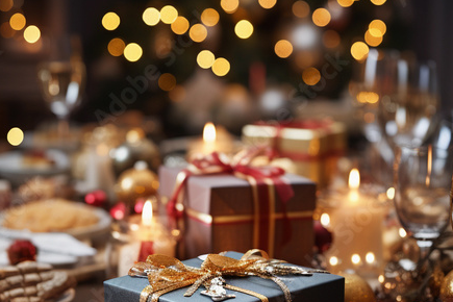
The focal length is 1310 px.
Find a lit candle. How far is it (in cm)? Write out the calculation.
Pixel: (356, 232)
Opposite edges: (356, 170), (356, 272)
Size in pixels = 272 - 170 = 102 px
Actual size ≈ 10.6 cm
Distance from the camera = focal length * actual size / size in pixels = 1310 * 10.6 / 102 = 136.1 cm
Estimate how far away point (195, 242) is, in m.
1.295
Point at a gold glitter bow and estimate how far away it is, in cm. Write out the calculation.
Pixel: (210, 278)
Opposite edges: (129, 274), (310, 272)
Size in pixels = sqrt((310 - 129)^2 + (274 - 272)^2) = 181 px
Actual size ≈ 14.1 cm
Distance from the camera = focal length * actual size / size in pixels = 1310 * 14.1 / 181 = 102.0 cm
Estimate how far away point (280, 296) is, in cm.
98.2
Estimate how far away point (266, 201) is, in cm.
126.6
